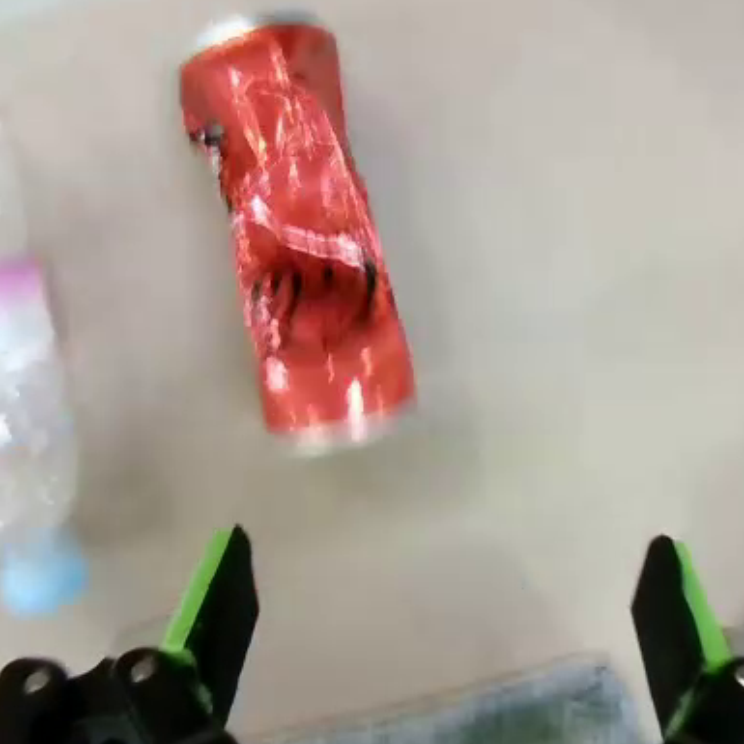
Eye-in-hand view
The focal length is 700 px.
Is the red can more than 3 inches wide, edge to edge?

No.

distance camera the red can

7.4 inches.

